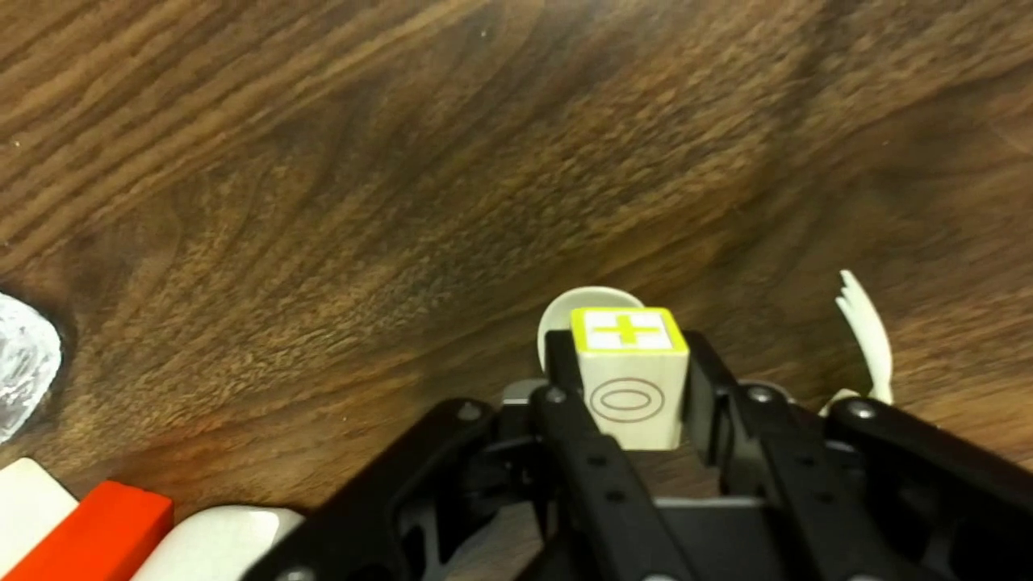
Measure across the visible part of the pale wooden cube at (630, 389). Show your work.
Actual size ~ 3.9 cm
Opposite edges: (630, 308), (630, 449)
Size in the image = 449 - 308 = 141 px
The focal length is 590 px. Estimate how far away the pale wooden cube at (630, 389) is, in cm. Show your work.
Depth = focal length * actual size / size in the image = 590 * 3.9 / 141 = 16.3 cm
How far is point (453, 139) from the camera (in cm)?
17.6
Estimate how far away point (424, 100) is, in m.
0.172
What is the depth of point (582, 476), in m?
0.093
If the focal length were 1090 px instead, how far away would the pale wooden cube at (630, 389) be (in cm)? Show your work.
Depth = focal length * actual size / size in the image = 1090 * 3.9 / 141 = 30.1 cm
